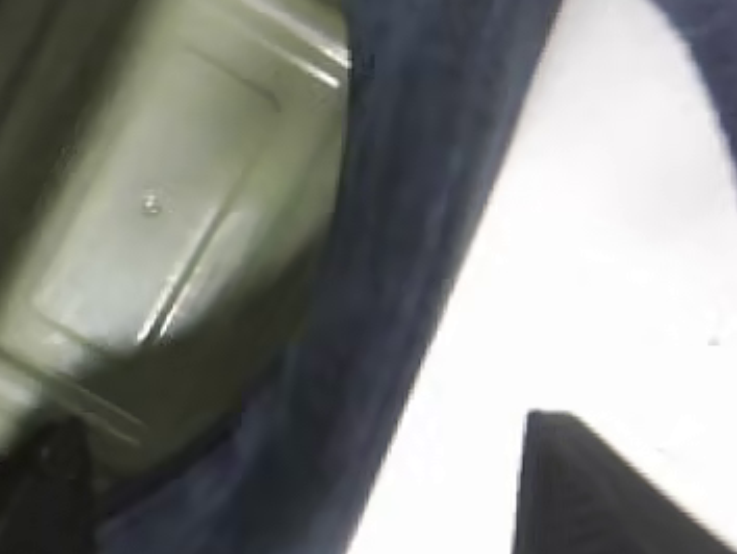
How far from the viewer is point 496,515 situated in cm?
30.6

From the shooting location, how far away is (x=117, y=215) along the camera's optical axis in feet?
0.765

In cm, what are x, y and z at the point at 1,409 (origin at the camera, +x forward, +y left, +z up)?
(24.1, 8.8, -3.2)

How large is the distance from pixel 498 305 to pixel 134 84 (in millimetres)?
124

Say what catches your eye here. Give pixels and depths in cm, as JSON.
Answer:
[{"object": "lunch box", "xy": [123, 167], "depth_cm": 23.1}]

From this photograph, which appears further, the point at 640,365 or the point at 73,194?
the point at 640,365

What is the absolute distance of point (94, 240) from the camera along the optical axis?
0.768 ft

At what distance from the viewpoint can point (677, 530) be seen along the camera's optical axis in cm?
9.4

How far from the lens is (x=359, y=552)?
30.8cm

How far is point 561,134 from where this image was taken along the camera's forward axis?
0.942 ft

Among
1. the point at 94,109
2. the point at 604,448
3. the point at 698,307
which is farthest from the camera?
the point at 698,307

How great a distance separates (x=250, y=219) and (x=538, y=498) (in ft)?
0.445

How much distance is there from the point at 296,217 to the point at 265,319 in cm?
2.5

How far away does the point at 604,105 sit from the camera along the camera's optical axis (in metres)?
0.286

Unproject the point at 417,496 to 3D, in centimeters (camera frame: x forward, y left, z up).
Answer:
(30.5, -1.4, -6.5)

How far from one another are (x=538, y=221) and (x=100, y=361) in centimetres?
12.8

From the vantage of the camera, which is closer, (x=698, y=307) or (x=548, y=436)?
(x=548, y=436)

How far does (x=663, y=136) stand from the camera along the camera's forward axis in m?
0.287
